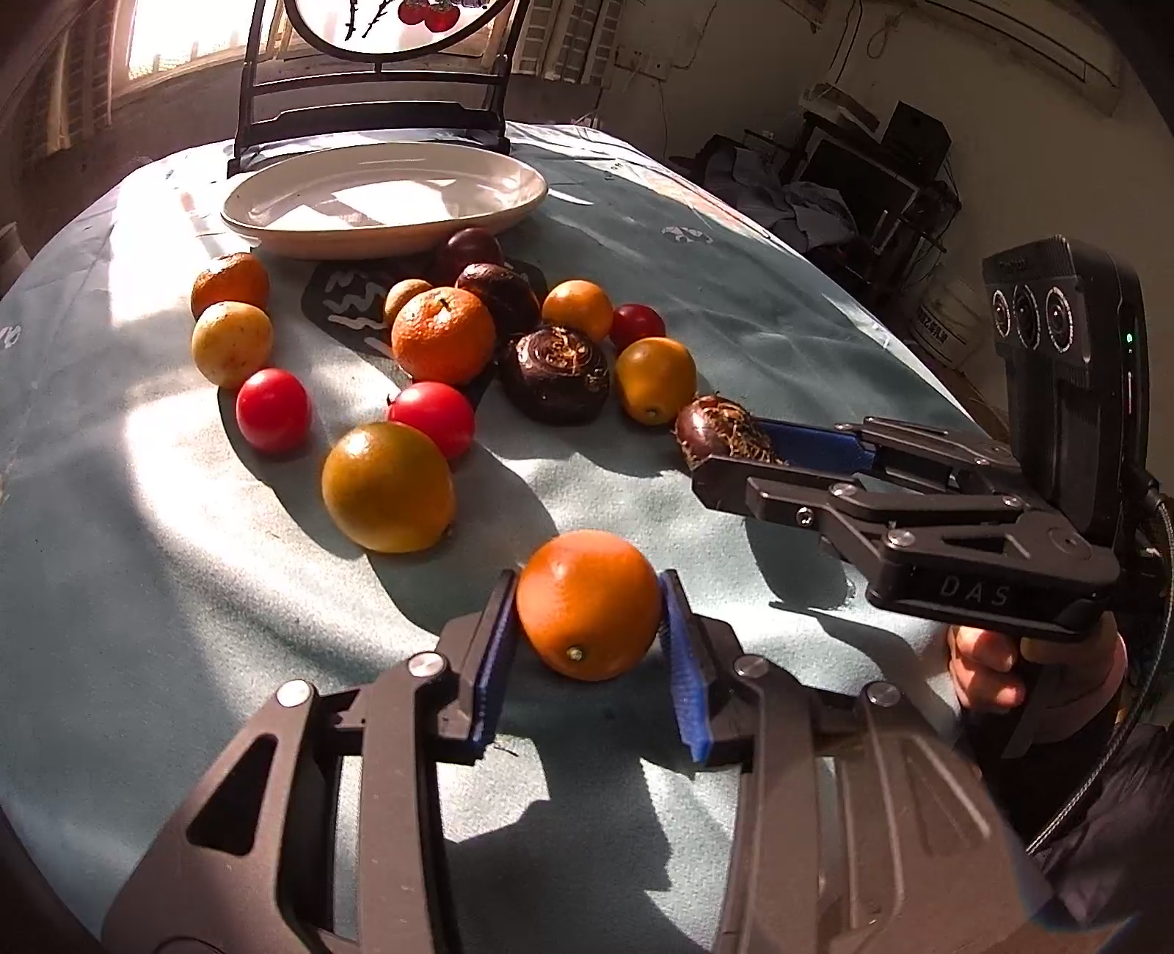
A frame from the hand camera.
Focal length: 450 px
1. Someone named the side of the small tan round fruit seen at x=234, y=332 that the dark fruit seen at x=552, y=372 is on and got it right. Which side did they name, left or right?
right
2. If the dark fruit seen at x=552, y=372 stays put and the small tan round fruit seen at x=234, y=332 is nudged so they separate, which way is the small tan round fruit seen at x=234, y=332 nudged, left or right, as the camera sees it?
left
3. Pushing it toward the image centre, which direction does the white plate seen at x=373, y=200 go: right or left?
right
